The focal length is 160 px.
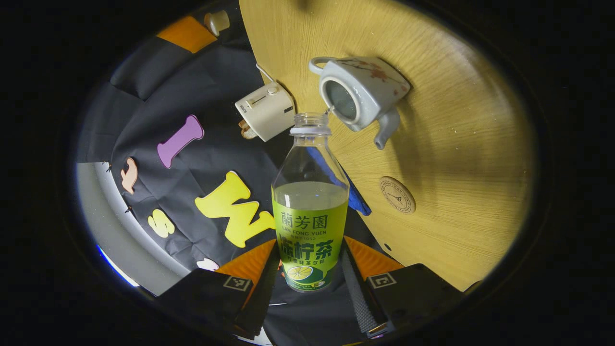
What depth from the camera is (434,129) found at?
0.360 ft

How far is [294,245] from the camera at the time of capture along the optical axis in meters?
0.10

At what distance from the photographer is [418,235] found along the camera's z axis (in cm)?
28.0

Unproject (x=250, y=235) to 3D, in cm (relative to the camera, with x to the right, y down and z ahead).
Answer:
(-25.8, 30.2, 61.1)

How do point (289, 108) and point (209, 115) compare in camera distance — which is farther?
point (209, 115)

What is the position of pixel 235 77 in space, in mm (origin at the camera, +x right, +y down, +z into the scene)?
(-305, -475, 471)

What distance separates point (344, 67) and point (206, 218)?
794mm

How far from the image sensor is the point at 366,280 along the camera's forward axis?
65mm

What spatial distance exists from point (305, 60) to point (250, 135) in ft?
1.12

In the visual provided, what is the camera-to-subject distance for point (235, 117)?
0.58 metres

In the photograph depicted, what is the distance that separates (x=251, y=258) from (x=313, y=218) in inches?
2.49

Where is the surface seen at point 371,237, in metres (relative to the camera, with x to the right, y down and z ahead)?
(0.330, 0.360, 0.685)

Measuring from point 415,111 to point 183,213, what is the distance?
36.97 inches

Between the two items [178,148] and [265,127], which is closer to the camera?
[265,127]

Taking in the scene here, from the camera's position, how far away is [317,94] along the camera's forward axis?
27.8cm

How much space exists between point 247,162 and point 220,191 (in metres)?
0.19

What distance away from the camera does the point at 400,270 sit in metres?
0.06

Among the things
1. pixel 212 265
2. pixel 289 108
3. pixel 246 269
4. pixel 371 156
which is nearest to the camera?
pixel 246 269

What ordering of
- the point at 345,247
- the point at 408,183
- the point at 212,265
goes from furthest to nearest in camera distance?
the point at 212,265 > the point at 408,183 > the point at 345,247

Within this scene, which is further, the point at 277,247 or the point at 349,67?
the point at 277,247

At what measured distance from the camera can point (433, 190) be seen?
0.541ft

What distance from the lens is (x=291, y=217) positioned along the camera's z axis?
9.6 cm

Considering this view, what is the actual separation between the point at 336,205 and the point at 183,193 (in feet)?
2.56
